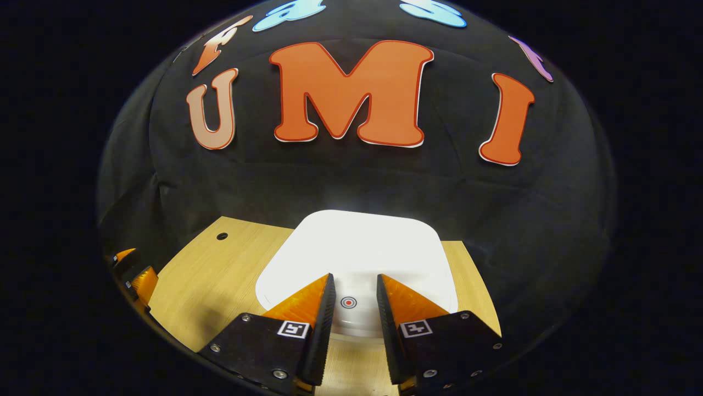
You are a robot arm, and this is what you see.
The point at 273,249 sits 511 millimeters from the camera.
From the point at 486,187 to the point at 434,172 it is 176 millimeters.
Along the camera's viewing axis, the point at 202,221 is 661 millimeters out.
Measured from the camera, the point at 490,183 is 371 millimeters away.
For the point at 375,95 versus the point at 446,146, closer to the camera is the point at 375,95.
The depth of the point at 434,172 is 386 millimeters.
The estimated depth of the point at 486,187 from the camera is 381 millimeters.
